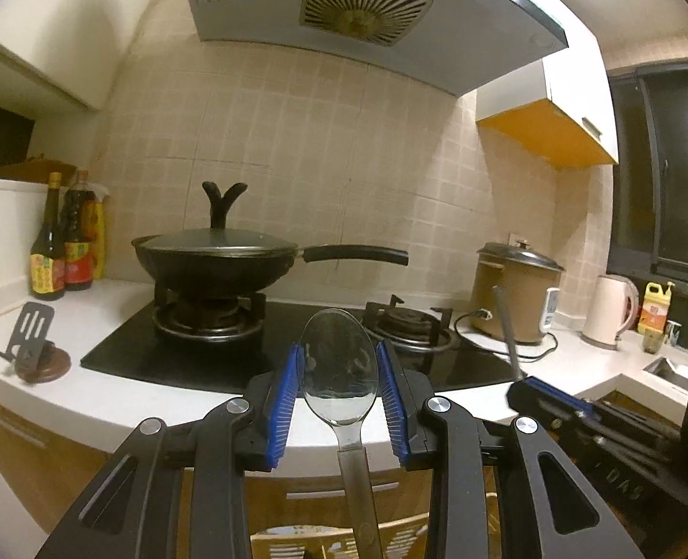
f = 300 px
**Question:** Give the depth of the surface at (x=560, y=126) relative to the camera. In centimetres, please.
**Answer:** 67.5 cm

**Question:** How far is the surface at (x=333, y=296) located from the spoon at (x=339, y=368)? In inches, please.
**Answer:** 29.1 in

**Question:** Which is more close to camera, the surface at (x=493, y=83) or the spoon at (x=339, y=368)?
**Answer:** the spoon at (x=339, y=368)

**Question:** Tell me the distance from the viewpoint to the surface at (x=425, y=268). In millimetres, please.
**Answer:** 927 mm

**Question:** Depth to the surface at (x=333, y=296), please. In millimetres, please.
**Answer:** 861 mm

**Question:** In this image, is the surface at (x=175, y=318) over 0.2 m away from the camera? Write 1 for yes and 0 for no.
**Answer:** 1

